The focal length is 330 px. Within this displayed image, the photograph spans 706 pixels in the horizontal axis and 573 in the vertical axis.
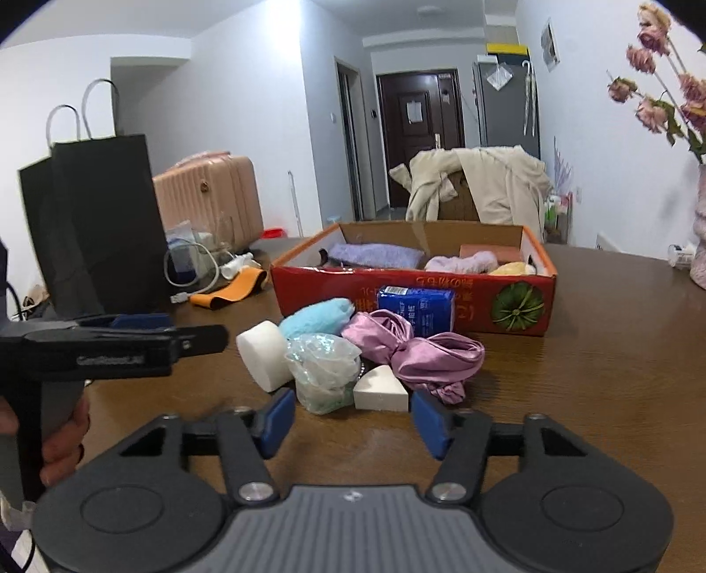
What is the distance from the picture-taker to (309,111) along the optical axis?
2.448 metres

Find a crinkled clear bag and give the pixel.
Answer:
(327, 370)

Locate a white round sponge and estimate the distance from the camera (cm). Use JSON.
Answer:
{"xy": [265, 355], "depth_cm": 26.9}

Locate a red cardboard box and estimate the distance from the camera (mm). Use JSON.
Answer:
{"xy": [482, 303], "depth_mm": 322}

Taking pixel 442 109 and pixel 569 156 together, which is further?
pixel 442 109

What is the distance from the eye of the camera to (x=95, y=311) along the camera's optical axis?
380 millimetres

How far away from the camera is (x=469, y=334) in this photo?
341mm

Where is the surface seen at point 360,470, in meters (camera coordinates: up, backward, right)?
(-0.106, -0.211, 0.004)

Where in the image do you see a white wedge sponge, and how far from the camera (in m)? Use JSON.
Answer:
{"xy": [380, 392], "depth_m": 0.255}

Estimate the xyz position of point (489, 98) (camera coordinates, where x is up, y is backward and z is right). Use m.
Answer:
(1.940, -2.231, 1.180)

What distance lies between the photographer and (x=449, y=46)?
320.3 centimetres

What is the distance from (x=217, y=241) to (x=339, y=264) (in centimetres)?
30.1

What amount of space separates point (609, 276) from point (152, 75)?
4555 mm

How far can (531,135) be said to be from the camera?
2.255 m

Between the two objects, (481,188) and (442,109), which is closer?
(481,188)

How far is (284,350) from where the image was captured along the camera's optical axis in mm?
272

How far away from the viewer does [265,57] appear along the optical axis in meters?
2.210

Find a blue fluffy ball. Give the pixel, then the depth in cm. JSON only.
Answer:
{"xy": [318, 318], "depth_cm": 30.4}

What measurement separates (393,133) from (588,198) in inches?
142.89

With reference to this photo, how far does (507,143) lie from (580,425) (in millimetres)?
2986

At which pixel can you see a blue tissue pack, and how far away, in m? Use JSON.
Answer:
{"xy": [417, 309], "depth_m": 0.317}

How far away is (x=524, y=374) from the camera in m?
0.273

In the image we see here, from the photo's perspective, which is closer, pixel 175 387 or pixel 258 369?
pixel 258 369
